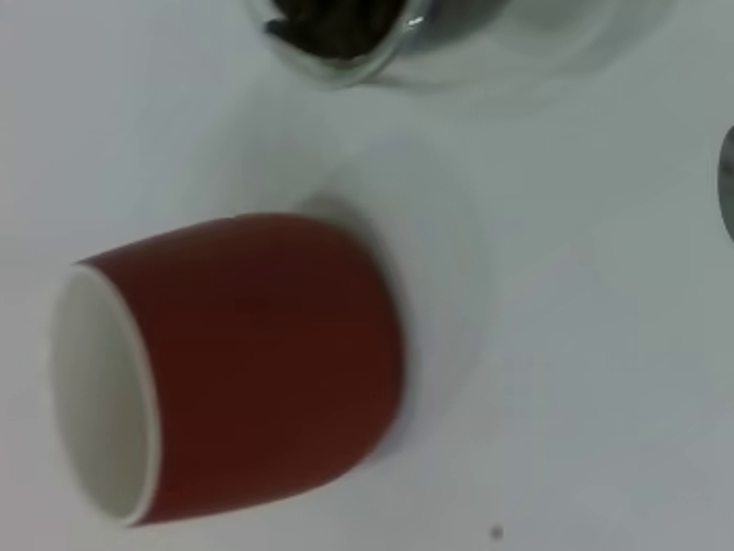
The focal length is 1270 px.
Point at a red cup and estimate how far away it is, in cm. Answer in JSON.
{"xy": [231, 367], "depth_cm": 36.8}
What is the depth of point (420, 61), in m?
0.392
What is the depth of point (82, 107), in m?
0.579
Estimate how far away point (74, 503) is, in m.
0.641
